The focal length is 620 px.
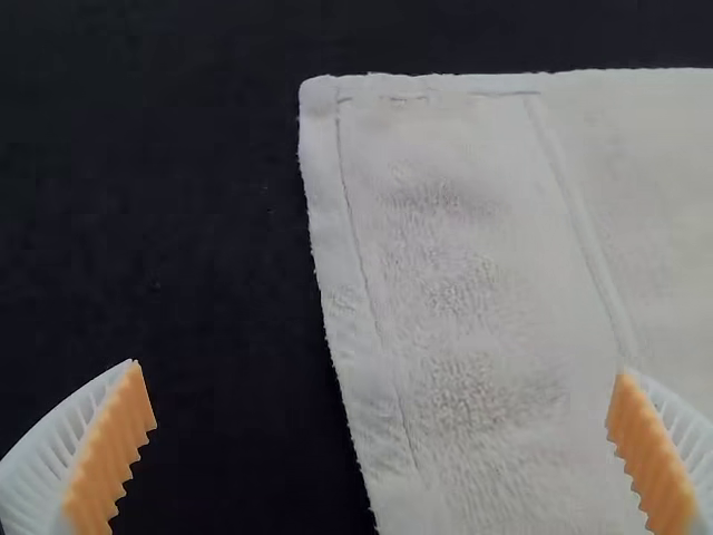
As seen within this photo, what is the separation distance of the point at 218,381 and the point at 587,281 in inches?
4.48

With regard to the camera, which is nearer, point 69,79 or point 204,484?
point 204,484

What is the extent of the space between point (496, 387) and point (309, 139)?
3.89 inches

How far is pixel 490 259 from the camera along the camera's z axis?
0.601 ft

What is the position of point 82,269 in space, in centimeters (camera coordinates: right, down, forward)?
(-9.5, -0.3, 17.2)

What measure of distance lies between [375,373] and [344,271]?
0.032 m

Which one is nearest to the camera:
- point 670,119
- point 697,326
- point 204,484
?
point 204,484

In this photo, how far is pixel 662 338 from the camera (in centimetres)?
17.7

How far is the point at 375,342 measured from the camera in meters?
0.170

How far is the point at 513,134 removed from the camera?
0.669ft

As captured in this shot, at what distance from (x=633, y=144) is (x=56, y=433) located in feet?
0.676

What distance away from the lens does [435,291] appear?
0.177m

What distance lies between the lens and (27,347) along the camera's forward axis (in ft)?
0.525

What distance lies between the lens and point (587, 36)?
233 millimetres

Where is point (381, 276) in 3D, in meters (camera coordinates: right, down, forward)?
(-0.001, -0.001, 0.178)

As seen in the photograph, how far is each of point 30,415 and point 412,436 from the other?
4.52 inches

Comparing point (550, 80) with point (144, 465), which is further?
point (550, 80)

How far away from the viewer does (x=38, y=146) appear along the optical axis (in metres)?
0.190

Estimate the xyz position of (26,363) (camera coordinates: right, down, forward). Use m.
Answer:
(-0.111, 0.026, 0.158)

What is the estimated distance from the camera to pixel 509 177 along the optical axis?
196 mm

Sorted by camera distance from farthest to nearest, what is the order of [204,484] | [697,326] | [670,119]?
[670,119] → [697,326] → [204,484]

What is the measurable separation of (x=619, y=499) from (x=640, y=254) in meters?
0.081
